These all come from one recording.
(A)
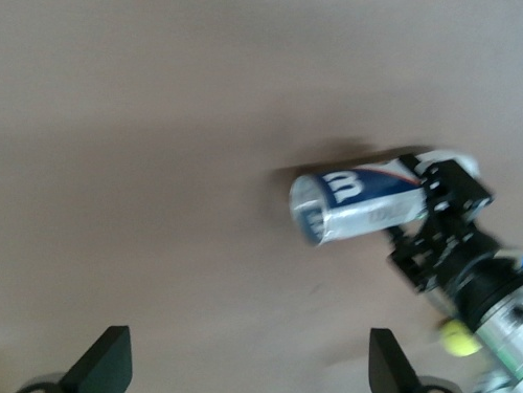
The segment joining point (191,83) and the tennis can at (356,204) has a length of 7 inches.
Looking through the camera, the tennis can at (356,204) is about 15 inches away.
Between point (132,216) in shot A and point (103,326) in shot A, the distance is 6 inches.
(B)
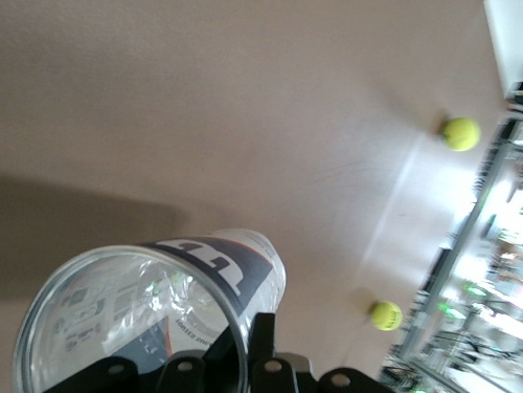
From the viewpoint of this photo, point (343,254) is 27 inches away.
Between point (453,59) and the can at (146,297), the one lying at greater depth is point (453,59).
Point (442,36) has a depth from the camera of 24 inches.
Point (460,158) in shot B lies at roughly 41 inches from the camera.
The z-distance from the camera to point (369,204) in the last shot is 26 inches.
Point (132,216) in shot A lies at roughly 16 inches from the camera.
